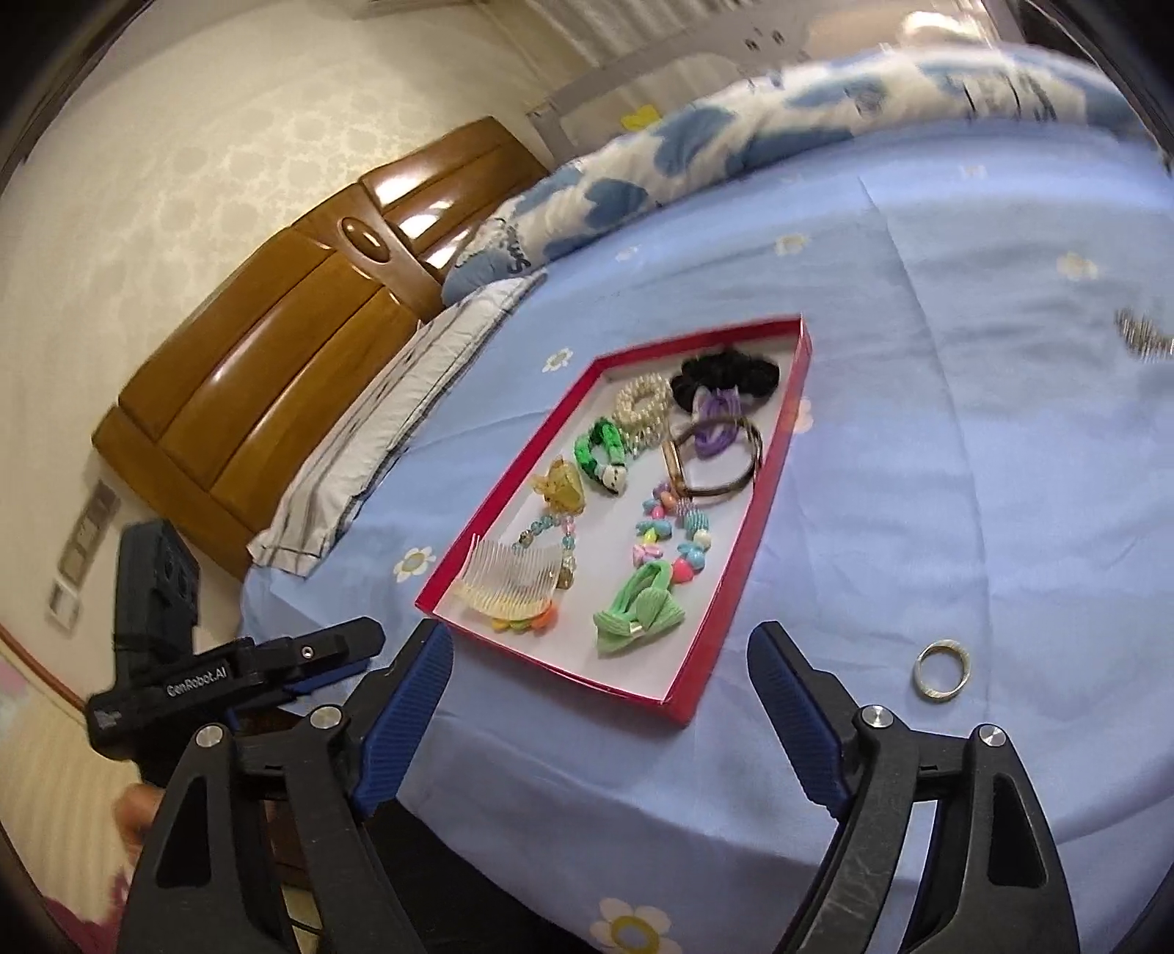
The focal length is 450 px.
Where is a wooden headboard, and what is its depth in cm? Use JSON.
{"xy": [210, 432], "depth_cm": 73.1}
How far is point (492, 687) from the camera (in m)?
0.245
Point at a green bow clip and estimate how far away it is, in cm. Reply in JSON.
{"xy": [642, 610], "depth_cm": 21.0}
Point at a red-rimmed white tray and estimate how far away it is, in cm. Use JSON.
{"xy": [682, 667], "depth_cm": 16.6}
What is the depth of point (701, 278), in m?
0.485
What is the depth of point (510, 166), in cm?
135.7
